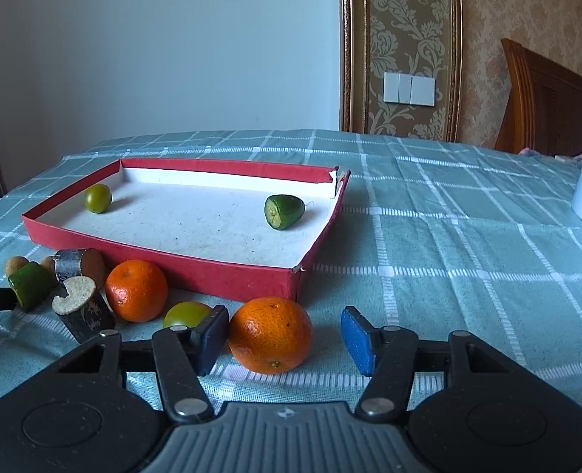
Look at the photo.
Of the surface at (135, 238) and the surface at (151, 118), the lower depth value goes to the surface at (135, 238).
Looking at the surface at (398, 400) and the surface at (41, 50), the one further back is the surface at (41, 50).
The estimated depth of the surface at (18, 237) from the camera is 0.293 m.
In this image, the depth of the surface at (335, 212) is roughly 0.261 m.
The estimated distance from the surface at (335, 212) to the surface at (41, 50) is 1.097 m.
